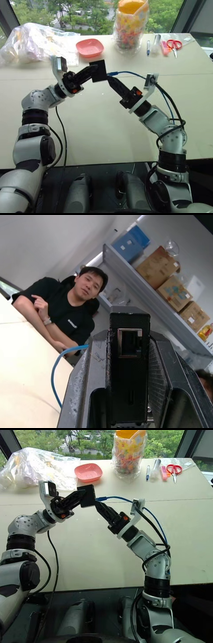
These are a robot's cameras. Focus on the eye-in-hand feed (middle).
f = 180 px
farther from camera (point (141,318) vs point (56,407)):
point (56,407)
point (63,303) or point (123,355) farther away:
point (63,303)
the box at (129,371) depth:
8.8 centimetres
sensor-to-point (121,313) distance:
8.9 centimetres
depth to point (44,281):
101.1 centimetres
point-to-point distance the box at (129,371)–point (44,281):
102.6 centimetres
